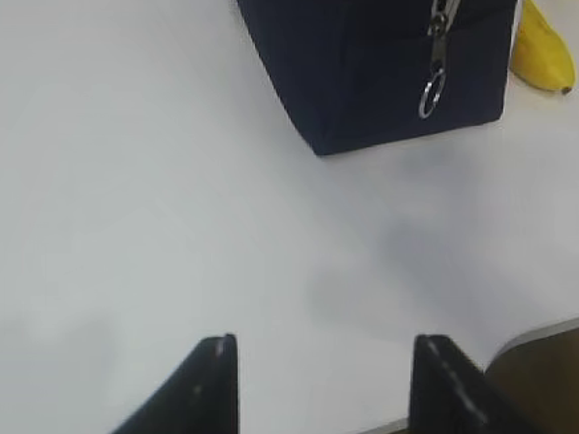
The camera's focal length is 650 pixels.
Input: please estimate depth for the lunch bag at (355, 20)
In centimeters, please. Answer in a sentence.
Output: In this image, the depth of the lunch bag at (355, 20) is roughly 35.6 centimeters.
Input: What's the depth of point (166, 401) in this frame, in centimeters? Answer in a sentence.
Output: Point (166, 401) has a depth from the camera of 9.2 centimeters.
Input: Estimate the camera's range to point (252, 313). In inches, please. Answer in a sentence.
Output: Point (252, 313) has a depth from the camera of 14.4 inches.
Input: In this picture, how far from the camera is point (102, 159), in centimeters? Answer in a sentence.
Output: The distance between the lens and point (102, 159) is 43.0 centimeters.
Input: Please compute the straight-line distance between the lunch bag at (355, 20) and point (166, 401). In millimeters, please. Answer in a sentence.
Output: Measured point to point, the lunch bag at (355, 20) and point (166, 401) are 300 millimeters apart.
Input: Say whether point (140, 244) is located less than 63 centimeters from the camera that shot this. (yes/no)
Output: Yes
